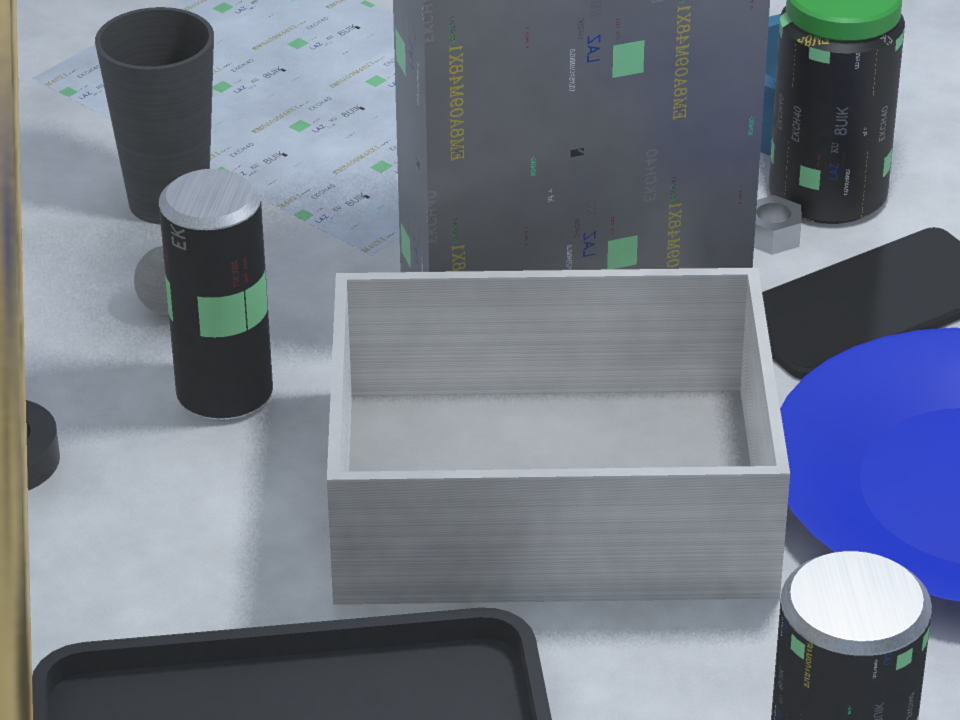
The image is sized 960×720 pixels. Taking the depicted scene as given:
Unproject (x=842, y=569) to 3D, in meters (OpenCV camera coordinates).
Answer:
(0.161, 0.093, 1.260)

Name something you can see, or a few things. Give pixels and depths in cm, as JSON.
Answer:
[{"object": "can", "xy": [217, 293], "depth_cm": 148.2}, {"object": "cup", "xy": [157, 98], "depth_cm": 162.2}]

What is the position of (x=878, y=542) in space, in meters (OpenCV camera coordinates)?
(0.203, 0.093, 1.444)

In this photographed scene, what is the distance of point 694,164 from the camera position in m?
1.557

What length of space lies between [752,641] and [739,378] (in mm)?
195

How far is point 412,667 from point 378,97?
520 millimetres

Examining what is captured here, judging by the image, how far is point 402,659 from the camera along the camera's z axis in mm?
1387

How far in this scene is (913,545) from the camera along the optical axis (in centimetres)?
145.0

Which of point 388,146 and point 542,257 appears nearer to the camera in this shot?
point 542,257

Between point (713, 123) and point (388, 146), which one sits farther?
point (388, 146)

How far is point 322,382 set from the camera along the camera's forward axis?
1.566m

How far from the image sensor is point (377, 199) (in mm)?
1705

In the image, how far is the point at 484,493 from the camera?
138.0cm

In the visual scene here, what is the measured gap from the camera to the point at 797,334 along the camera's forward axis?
158.4 centimetres

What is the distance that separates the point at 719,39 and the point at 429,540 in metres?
0.322

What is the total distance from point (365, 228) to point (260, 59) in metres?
0.204

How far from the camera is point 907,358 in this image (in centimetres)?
155.3

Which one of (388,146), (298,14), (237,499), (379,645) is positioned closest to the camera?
(379,645)
